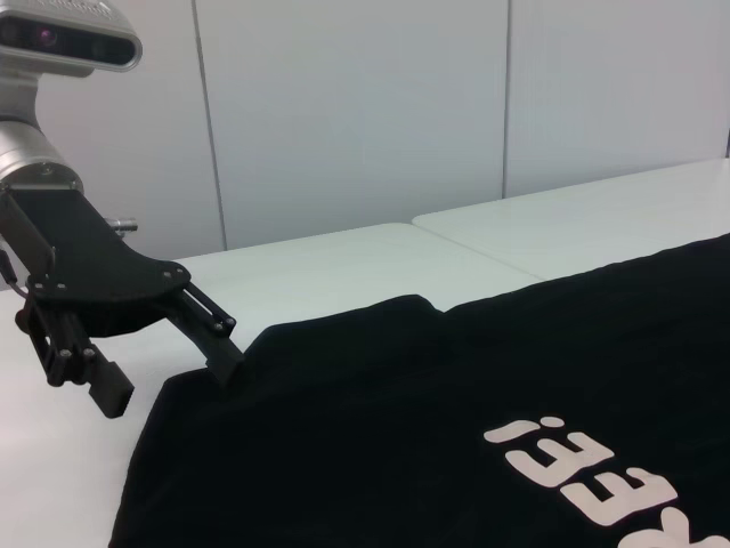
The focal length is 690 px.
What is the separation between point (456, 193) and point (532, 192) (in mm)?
121

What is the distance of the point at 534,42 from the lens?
3.047 ft

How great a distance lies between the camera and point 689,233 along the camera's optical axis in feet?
2.508

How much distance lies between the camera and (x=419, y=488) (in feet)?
1.184

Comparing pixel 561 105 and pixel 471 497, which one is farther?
pixel 561 105

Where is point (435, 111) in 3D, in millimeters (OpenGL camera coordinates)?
(84, 219, -916)

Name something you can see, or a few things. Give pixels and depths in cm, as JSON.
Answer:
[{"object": "white panelled wall", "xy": [365, 113], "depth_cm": 88.8}, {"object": "shirt", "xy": [456, 433], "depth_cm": 40.8}]

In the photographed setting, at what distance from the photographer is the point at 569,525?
329mm

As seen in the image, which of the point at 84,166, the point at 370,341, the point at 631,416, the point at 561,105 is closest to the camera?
the point at 631,416

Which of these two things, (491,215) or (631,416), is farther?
(491,215)

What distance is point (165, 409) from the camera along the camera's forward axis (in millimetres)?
438

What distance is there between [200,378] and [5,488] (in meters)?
0.131

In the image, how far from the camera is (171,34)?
31.15 inches

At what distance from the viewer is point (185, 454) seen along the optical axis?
1.300 ft

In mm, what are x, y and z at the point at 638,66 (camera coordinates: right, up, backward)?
(378, 298, -991)

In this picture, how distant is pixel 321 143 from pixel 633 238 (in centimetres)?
39.3

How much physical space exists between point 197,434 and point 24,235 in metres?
0.151

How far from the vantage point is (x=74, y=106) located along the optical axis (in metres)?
0.783
